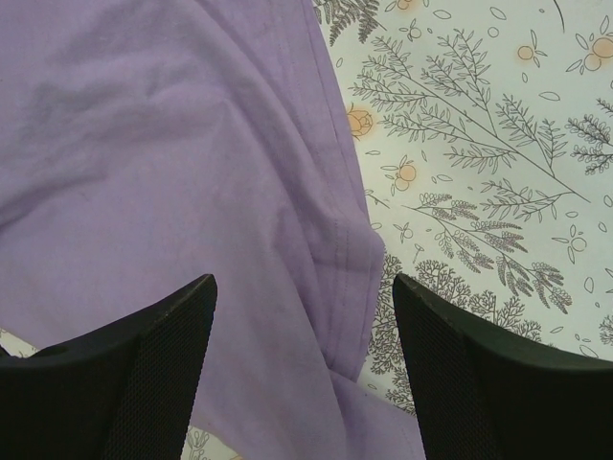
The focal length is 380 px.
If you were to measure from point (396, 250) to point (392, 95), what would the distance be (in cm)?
9.5

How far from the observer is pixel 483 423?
7.4 centimetres

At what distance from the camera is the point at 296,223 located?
0.720 ft

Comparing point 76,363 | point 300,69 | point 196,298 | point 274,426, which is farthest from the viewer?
point 300,69

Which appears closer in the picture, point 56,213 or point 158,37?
point 158,37

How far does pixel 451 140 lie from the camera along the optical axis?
0.738 feet

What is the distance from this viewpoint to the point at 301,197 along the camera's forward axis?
0.693 ft

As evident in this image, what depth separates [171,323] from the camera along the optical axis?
0.336 ft

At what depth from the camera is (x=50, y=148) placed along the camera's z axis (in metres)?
0.225

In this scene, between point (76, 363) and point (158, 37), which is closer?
point (76, 363)

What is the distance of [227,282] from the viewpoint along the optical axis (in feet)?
0.753

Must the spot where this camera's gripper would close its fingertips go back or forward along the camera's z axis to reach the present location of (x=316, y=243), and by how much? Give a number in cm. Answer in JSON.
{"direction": "forward", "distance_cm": 6.9}

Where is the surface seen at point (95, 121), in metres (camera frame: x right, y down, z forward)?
(-0.130, -0.070, 0.230)

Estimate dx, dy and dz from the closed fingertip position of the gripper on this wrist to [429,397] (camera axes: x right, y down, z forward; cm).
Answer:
(3.6, 2.7, -4.2)

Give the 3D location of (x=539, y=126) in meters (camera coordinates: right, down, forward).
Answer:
(0.136, -0.063, 0.218)

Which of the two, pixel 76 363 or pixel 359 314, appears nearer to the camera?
pixel 76 363

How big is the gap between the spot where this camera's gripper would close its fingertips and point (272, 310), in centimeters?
6.4

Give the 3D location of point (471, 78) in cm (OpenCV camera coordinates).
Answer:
(9.9, -9.3, 22.3)

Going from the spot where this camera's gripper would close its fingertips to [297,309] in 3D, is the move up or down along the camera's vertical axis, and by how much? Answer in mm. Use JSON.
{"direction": "down", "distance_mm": 21}

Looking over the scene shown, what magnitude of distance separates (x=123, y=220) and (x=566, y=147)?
0.281m

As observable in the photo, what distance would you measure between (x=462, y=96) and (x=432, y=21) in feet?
0.162

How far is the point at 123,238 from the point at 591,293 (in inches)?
11.53

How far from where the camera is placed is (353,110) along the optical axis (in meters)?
0.233

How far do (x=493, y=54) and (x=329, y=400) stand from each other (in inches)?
8.69

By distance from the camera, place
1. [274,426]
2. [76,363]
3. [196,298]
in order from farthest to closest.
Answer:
1. [274,426]
2. [196,298]
3. [76,363]

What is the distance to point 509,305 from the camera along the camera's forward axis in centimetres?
22.1

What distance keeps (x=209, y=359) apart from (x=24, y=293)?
0.479 feet
